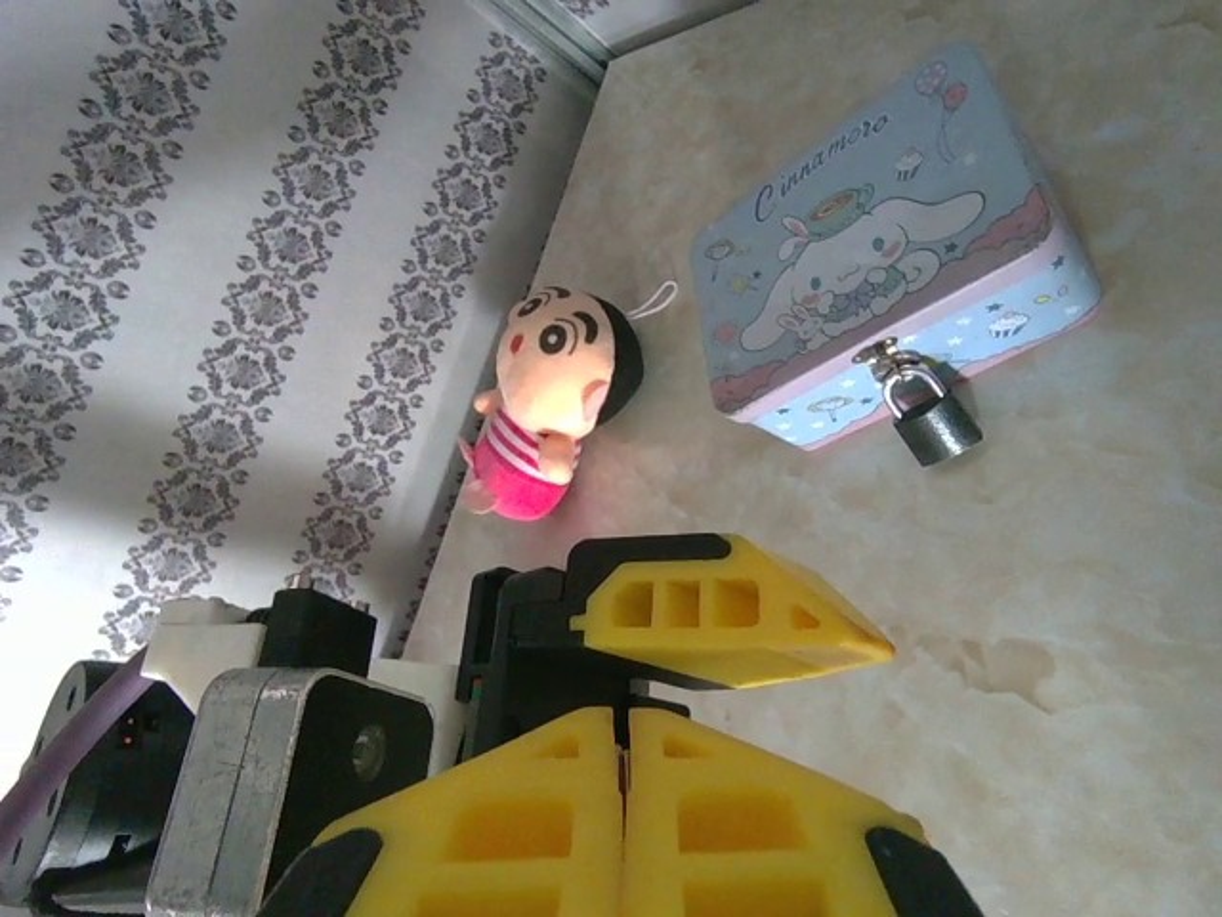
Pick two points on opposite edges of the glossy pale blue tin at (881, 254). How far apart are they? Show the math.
True span ≈ 17.4 cm
Opposite edges: (706, 348), (1039, 170)
Span in pixels = √((1039 - 706)² + (348 - 170)²) = 378 px
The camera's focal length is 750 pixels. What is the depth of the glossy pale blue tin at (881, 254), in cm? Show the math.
Depth = focal length · true span / span in pixels = 750 · 17.4 / 378 = 34.5 cm
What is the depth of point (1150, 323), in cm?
32.2
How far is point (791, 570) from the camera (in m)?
0.158
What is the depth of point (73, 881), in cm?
16.7
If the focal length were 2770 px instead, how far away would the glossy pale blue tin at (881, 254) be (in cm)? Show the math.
Depth = focal length · true span / span in pixels = 2770 · 17.4 / 378 = 127.5 cm
